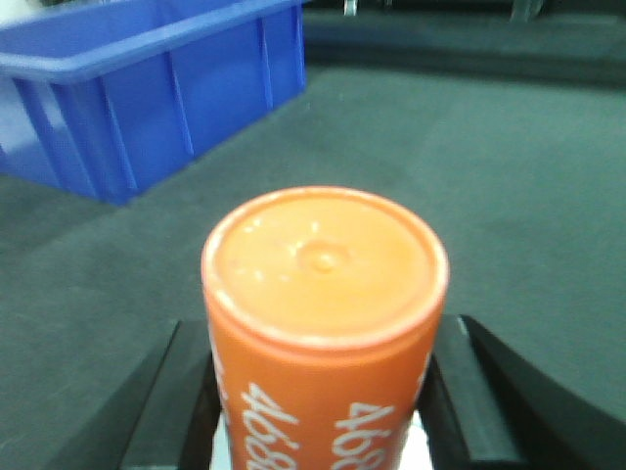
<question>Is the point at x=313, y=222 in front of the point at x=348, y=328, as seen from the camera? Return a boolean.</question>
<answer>false</answer>
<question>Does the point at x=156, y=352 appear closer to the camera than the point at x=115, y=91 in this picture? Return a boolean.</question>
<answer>true</answer>
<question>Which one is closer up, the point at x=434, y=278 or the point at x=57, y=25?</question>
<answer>the point at x=434, y=278</answer>
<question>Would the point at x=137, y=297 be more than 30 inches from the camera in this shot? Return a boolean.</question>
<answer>false</answer>
